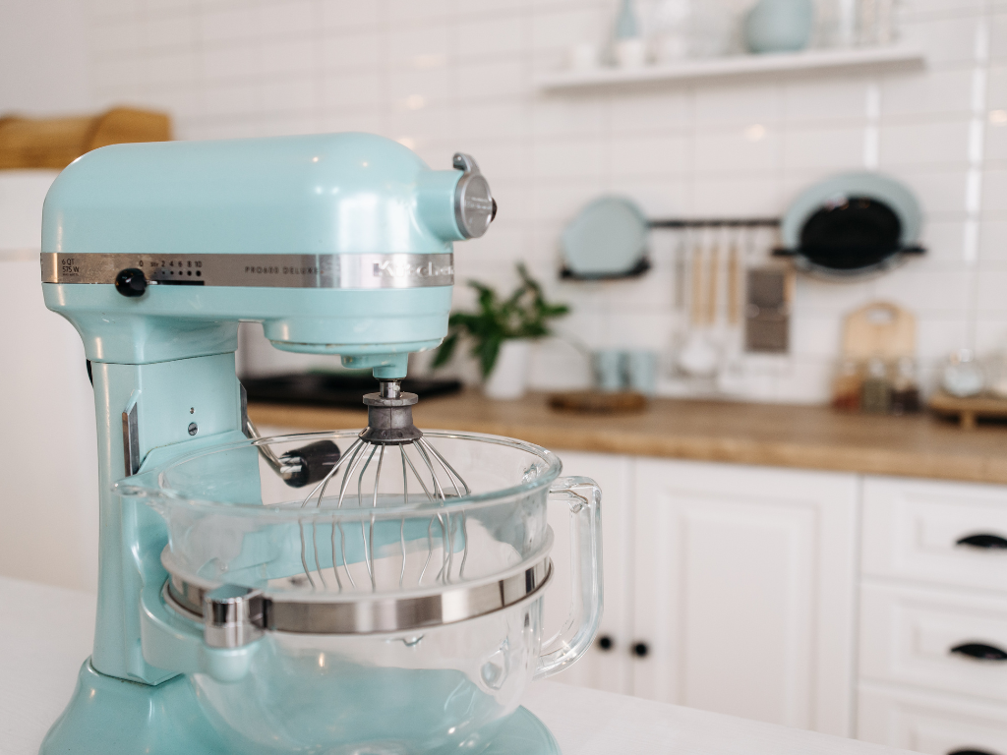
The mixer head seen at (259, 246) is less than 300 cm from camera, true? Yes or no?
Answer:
yes
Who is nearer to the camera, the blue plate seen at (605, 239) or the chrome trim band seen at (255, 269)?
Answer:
the chrome trim band
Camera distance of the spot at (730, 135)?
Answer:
217.5 cm
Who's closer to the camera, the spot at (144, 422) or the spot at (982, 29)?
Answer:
the spot at (144, 422)
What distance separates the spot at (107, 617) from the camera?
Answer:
119.5 cm
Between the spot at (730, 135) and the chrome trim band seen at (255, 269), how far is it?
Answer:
123.0 cm
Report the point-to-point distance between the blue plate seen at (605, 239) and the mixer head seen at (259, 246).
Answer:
120.1 cm
